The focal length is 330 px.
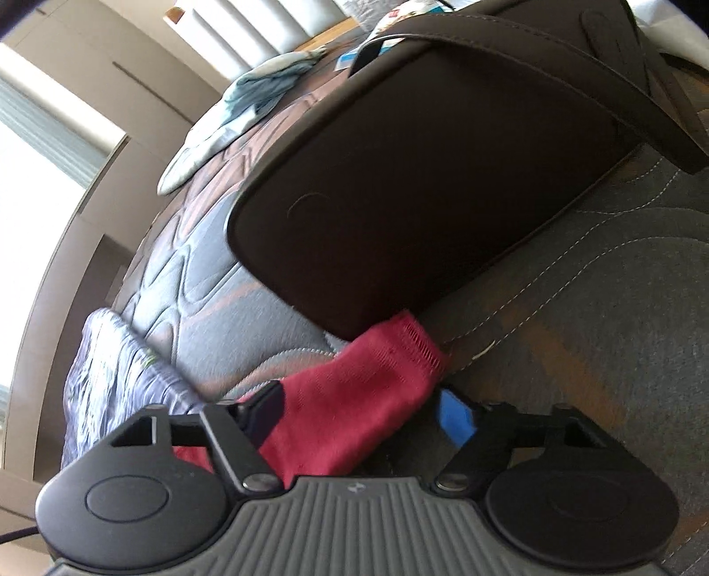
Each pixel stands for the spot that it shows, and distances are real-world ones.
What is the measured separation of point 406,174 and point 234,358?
9.05 inches

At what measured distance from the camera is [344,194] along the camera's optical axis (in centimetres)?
12.7

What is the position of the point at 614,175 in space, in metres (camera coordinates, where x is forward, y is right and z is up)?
(0.135, 0.147, 0.077)

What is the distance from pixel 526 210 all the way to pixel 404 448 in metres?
0.133

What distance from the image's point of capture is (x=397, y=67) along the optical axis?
0.100m

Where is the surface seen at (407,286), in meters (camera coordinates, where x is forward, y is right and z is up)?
(0.160, 0.024, 0.011)

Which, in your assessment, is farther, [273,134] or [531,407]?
[273,134]

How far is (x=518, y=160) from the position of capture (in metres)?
0.126

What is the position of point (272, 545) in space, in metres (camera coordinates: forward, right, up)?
(0.040, -0.013, -0.037)

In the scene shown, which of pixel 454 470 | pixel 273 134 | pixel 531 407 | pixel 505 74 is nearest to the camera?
pixel 454 470

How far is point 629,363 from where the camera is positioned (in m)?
0.104

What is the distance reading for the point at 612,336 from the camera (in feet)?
0.371

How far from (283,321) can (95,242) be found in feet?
4.755

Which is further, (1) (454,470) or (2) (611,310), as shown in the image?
(2) (611,310)

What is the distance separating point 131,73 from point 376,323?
1.874 meters

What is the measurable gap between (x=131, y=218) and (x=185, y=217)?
2.917 ft

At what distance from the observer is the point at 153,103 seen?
117.2 cm

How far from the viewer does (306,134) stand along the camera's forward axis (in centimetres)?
11.3

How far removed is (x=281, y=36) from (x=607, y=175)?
1140 mm

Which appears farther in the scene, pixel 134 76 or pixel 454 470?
pixel 134 76

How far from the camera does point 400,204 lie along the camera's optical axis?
133 millimetres

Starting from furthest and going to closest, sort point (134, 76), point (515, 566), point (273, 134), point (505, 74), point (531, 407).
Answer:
point (134, 76) > point (273, 134) > point (531, 407) > point (505, 74) > point (515, 566)

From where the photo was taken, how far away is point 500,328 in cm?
15.0
